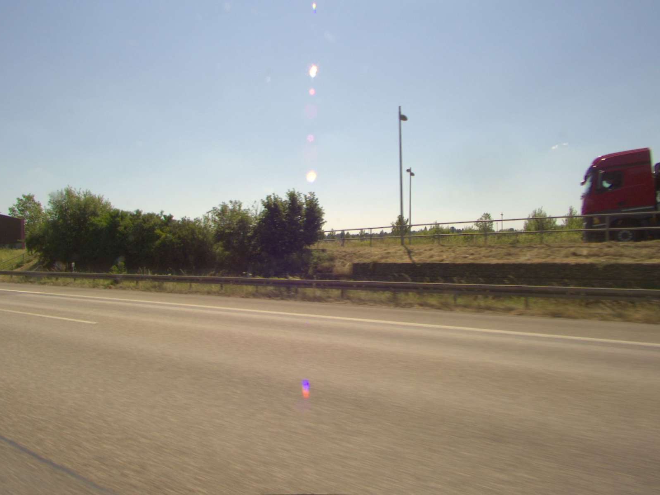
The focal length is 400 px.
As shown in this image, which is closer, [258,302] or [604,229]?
[258,302]

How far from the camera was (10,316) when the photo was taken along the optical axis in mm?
10159

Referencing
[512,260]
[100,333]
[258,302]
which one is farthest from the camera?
[512,260]

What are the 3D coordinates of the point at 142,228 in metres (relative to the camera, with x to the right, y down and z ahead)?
(-12.01, -1.17, 25.29)

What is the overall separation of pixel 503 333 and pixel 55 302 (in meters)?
14.1

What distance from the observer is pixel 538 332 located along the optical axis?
29.2ft

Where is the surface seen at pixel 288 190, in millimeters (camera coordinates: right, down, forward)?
(-2210, -2923, 21464)

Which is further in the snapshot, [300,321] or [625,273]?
[625,273]

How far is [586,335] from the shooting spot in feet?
28.2

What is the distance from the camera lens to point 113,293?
1771 centimetres

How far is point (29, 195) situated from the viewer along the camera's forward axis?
2779 inches

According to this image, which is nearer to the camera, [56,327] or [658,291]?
[56,327]

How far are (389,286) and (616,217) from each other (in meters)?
9.99

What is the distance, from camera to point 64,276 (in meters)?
24.0

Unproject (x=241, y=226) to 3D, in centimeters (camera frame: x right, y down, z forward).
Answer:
(-468, -107, 2099)

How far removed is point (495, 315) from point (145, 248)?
2134 cm

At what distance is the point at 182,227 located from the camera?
82.0 ft

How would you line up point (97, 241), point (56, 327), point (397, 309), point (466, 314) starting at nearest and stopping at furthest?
point (56, 327) < point (466, 314) < point (397, 309) < point (97, 241)

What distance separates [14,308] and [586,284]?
18.1 m

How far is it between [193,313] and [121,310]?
2388 mm

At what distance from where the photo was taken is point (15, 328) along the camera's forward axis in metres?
8.51

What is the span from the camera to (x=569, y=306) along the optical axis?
37.6 feet

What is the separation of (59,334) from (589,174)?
63.7 ft
